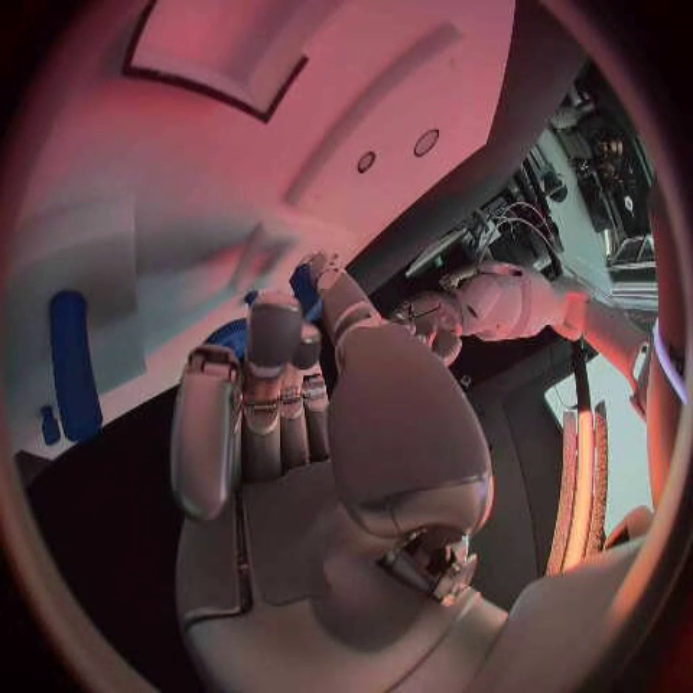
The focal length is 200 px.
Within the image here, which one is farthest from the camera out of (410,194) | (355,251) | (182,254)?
(355,251)

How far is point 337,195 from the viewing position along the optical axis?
106 millimetres

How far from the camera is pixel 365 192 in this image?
0.120 m

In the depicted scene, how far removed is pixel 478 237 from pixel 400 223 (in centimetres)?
123.0

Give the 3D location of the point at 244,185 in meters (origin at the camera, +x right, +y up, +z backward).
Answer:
(-0.041, 0.055, -0.067)

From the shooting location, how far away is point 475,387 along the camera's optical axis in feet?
7.838

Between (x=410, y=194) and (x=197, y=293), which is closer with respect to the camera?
(x=197, y=293)

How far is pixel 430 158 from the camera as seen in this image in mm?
116

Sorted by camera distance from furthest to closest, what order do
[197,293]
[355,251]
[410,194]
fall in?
1. [355,251]
2. [410,194]
3. [197,293]

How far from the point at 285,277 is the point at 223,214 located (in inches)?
3.37

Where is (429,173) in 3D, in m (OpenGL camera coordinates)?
(0.080, 0.124, -0.140)

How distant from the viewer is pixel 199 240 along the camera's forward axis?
7.3cm

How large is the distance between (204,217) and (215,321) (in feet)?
0.339

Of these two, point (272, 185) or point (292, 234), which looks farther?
point (292, 234)

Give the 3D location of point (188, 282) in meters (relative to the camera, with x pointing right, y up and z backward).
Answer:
(-0.086, 0.029, -0.089)

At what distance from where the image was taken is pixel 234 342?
181 millimetres

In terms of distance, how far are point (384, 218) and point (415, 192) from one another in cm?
3.8

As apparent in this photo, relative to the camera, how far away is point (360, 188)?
112 mm

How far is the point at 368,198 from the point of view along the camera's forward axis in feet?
0.427

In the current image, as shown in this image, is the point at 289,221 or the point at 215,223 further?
the point at 289,221

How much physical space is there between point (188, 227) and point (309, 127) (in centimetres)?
6.1

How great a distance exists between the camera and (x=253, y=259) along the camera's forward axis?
4.23 inches

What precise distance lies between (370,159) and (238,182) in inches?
2.79
